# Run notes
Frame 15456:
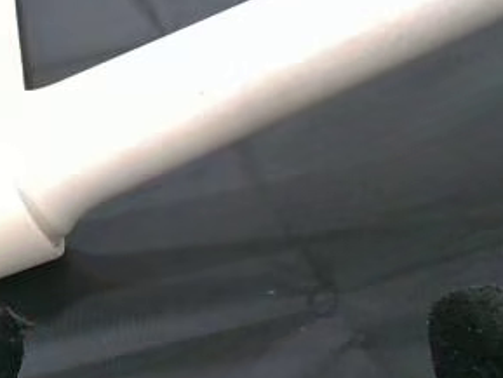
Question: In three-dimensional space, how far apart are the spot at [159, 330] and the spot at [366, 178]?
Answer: ~8.2 cm.

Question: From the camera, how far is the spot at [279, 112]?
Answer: ~16.0 cm.

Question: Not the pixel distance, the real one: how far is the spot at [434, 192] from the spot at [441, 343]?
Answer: ~11.6 cm.

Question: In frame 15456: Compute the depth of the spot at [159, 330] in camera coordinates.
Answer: ~17.4 cm.

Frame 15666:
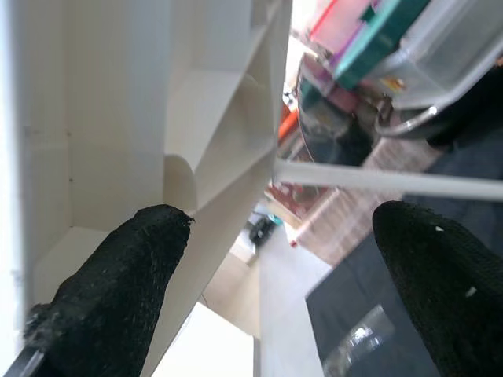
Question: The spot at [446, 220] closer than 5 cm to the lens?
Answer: No.

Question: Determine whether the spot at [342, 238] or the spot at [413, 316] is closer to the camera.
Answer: The spot at [413, 316].

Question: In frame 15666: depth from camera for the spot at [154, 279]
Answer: ~7.6 cm.

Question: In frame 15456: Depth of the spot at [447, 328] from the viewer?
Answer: ~10.0 cm.

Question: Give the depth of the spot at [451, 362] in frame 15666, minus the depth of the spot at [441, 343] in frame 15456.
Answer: -3.2 cm.

